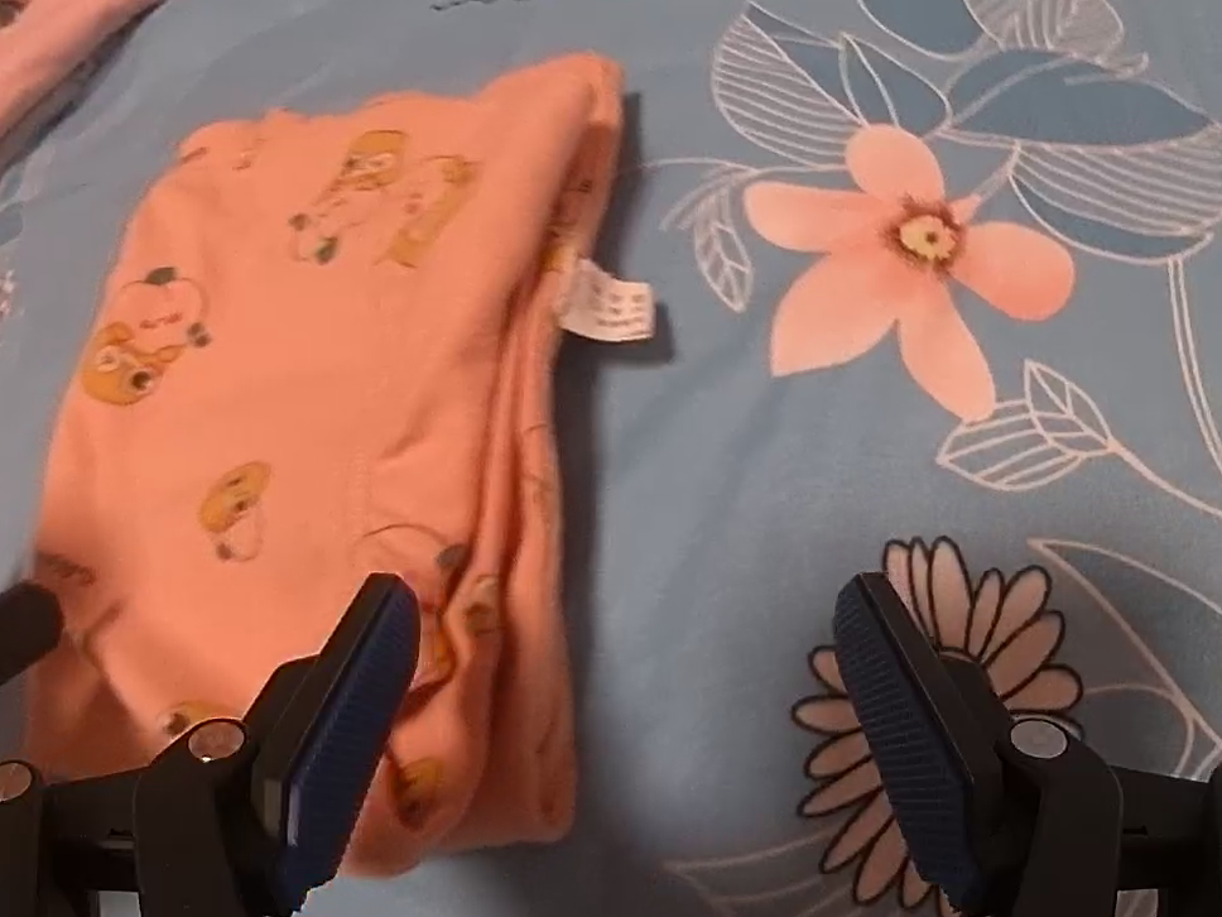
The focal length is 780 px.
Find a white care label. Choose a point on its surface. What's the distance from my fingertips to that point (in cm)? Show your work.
Where the fingertips would meet: at (640, 603), depth ~ 12.9 cm
White care label: at (610, 311), depth ~ 18.3 cm
Ahead = object depth - fingertip depth = 18.3 - 12.9 = 5.4 cm
Right of the fingertips ~ -0.7 cm
Down from the fingertips ~ -5.5 cm
Straight-line distance = sqrt(ahead**2 + right**2 + down**2) = sqrt(5.4**2 + (-0.7)**2 + (-5.5)**2) = 7.7 cm
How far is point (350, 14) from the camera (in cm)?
35.6
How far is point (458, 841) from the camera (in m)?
0.127
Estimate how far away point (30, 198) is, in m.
0.408
